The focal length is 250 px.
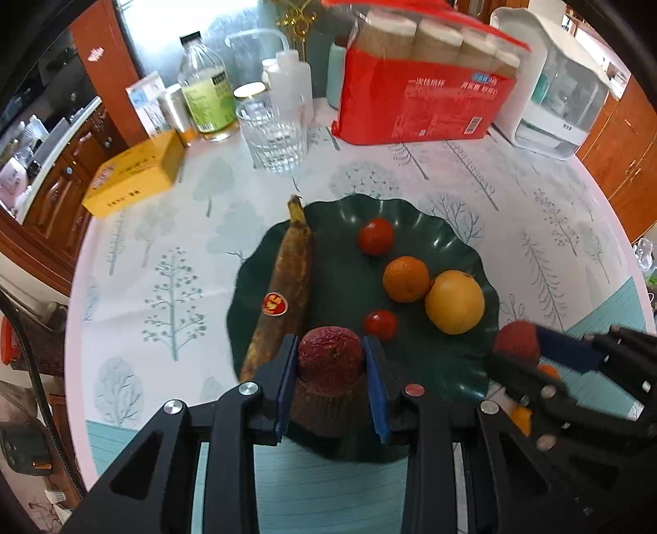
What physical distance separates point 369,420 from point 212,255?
0.218m

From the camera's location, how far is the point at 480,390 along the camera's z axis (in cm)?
16.7

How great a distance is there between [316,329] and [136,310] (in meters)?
0.242

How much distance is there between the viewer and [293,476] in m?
0.165

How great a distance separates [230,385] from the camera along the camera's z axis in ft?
0.649

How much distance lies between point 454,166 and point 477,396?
29.9 cm

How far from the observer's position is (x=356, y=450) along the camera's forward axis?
158 millimetres

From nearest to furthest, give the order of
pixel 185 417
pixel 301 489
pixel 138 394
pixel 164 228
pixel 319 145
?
1. pixel 185 417
2. pixel 301 489
3. pixel 138 394
4. pixel 164 228
5. pixel 319 145

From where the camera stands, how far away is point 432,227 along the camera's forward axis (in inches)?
9.27

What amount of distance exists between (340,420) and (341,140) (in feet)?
1.119

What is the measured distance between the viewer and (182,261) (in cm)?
25.0

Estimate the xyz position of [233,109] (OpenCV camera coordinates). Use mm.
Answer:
(-147, -263, 309)

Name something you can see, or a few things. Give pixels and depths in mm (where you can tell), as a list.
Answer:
- round table (554, 198)
- rough brown round fruit (328, 411): 139 mm
- larger yellow-orange citrus fruit (455, 301): 175 mm
- clear ribbed glass (273, 138)
- small red tomato (376, 235): 222 mm
- yellow box (136, 174): 257 mm

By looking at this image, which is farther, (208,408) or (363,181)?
(363,181)

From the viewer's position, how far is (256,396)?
0.241 feet

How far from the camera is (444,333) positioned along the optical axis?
0.677 feet

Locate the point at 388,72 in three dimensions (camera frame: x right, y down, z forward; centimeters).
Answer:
(6.5, -22.0, 19.7)

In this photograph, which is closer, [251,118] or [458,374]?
[458,374]
